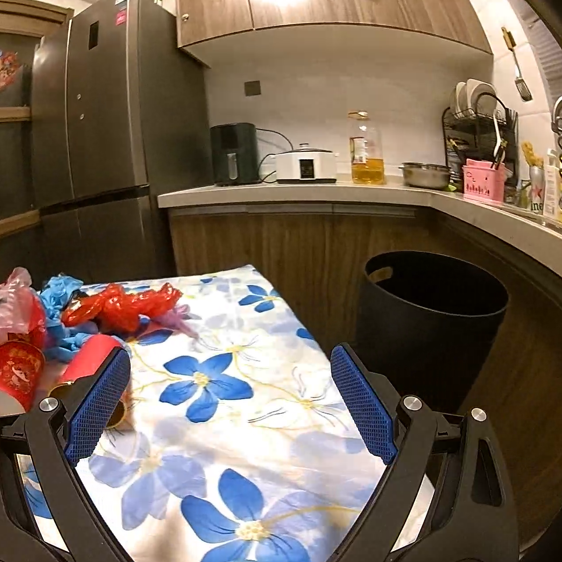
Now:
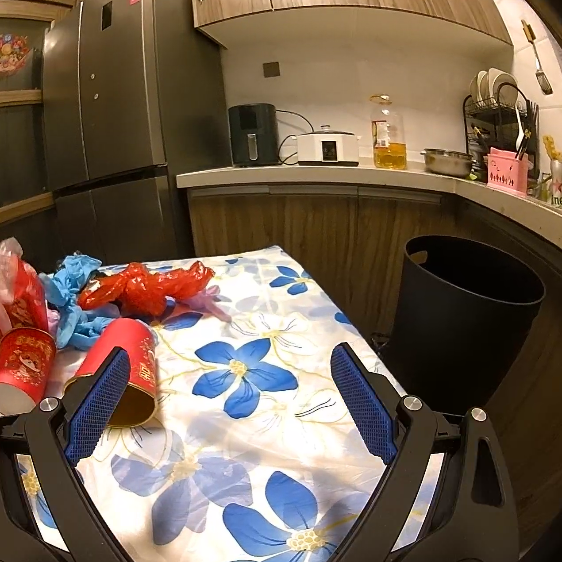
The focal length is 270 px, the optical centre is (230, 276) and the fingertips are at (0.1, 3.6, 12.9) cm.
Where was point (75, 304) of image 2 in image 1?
[59, 320]
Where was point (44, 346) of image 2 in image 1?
[34, 359]
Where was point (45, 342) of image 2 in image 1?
[35, 356]
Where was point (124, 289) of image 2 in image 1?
[102, 308]
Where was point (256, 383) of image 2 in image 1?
[216, 393]
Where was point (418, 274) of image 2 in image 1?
[374, 292]
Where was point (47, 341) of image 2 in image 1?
[36, 355]
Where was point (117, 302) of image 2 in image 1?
[96, 320]
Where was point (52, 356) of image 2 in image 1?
[40, 368]
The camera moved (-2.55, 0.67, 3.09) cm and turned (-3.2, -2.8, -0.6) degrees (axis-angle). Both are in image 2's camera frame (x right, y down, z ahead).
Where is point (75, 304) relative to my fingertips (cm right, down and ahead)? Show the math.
Match in image 1: (59, 320)
Lens distortion: too large to triangulate
Depth ≈ 27.2 cm
Right of the camera ≈ -17.8 cm
Down from the camera ≈ 3.2 cm
From the fingertips = (right, down, depth) − fingertips = (-17.8, 3.2, 27.2) − (0.1, 3.6, 12.9) = (-17.9, -0.4, 14.3) cm
Is that point where the fingertips would close? no
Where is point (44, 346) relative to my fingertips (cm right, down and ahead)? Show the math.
Match in image 1: (34, 359)
Lens distortion: too large to triangulate
Depth ≈ 21.7 cm
Right of the camera ≈ -18.7 cm
Down from the camera ≈ 7.1 cm
From the fingertips = (right, down, depth) − fingertips = (-18.7, 7.1, 21.7) − (0.1, 3.6, 12.9) = (-18.8, 3.5, 8.8) cm
Is that point where the fingertips would close? no
